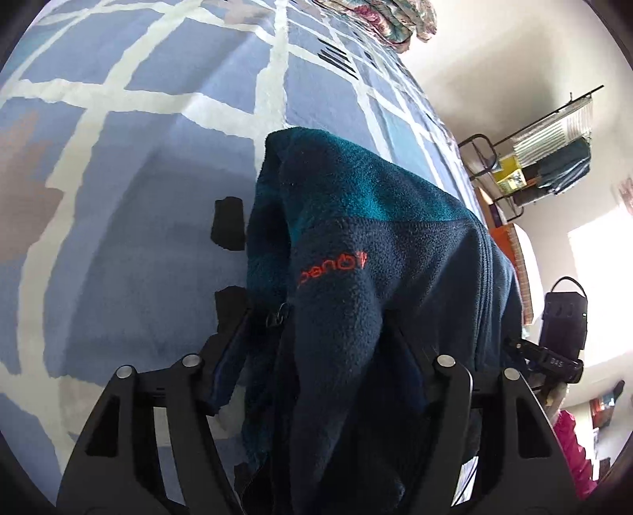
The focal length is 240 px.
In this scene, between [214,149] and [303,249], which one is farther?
[214,149]

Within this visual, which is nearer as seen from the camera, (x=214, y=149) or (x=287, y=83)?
(x=214, y=149)

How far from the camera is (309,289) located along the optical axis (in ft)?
0.252

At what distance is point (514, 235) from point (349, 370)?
176.7 cm

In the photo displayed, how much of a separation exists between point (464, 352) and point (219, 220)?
17.2 cm

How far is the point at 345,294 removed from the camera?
0.074 m

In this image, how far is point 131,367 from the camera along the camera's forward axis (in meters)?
0.058

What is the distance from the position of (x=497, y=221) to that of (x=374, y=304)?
1.912m

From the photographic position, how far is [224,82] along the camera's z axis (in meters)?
0.166

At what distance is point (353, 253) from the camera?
3.08 inches

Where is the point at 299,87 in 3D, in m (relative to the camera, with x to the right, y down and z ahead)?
(-0.021, -0.180, 0.225)

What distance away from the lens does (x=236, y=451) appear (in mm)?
92

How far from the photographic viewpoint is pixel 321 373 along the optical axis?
0.068m

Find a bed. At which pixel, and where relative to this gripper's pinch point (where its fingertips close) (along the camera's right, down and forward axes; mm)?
(138, 166), offset (-107, -85, -21)

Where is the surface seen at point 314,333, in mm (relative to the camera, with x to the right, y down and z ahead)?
(-1, 26, 73)

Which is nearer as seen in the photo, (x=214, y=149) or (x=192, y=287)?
(x=192, y=287)

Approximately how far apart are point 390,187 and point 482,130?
7.715 ft

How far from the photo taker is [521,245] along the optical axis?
3.955ft

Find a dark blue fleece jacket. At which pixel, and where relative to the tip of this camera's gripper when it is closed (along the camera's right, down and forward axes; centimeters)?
(376, 258), offset (2.2, -3.2, -4.3)

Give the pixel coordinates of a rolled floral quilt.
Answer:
(379, 19)
